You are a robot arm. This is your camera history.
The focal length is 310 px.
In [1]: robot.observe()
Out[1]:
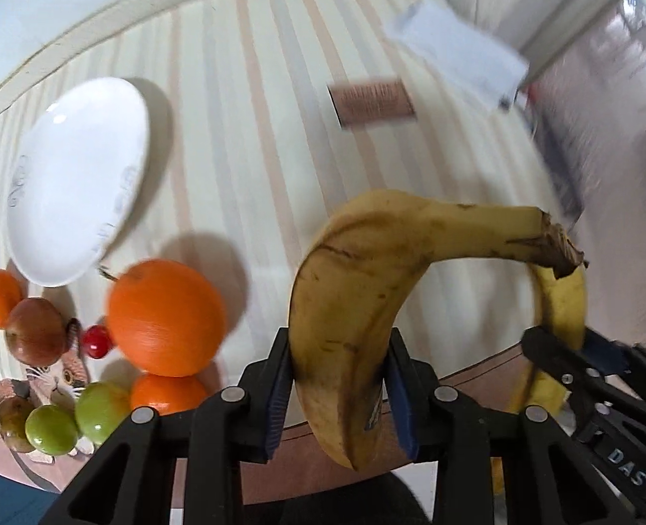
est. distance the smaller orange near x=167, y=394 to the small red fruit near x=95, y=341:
3.6 in
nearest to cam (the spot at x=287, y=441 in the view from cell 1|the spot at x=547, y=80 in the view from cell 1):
the spot at x=287, y=441 in the view from cell 1
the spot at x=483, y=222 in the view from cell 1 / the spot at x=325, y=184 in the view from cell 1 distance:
7.9 in
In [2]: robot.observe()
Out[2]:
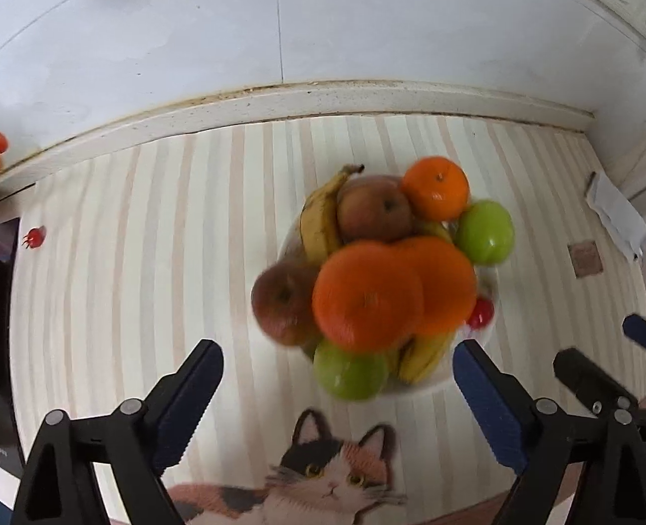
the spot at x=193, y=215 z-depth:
12.2 in
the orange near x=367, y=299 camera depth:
6.2 in
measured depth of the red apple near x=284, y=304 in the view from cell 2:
7.7 in
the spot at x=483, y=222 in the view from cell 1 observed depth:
2.6 in
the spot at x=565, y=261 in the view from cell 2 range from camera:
12.1 in
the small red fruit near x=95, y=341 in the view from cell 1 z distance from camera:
8.1 in
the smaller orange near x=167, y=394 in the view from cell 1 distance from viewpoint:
7.3 in
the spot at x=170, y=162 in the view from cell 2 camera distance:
12.9 in
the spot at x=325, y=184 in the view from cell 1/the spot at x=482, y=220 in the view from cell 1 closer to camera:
the spot at x=482, y=220 in the view from cell 1
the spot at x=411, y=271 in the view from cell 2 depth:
6.7 in
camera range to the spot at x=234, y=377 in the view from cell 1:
9.2 in
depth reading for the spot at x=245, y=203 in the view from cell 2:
12.4 in
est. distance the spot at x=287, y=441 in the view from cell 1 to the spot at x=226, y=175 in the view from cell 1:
9.2 in
